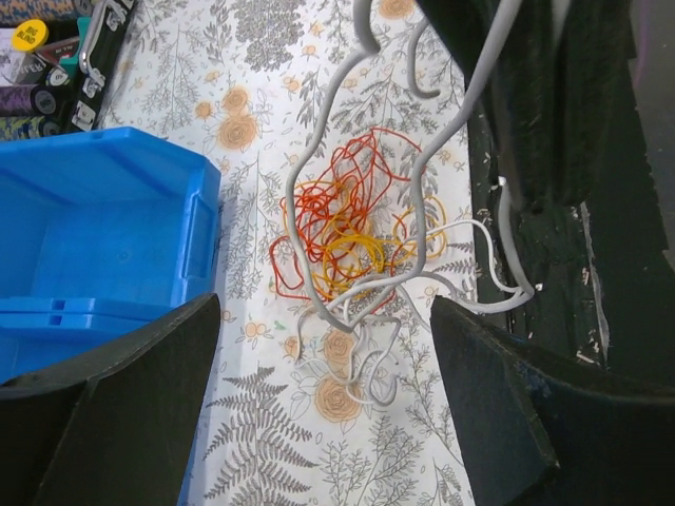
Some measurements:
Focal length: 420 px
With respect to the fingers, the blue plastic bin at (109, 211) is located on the left.
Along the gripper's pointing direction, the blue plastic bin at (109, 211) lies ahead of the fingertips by 0.242 m.
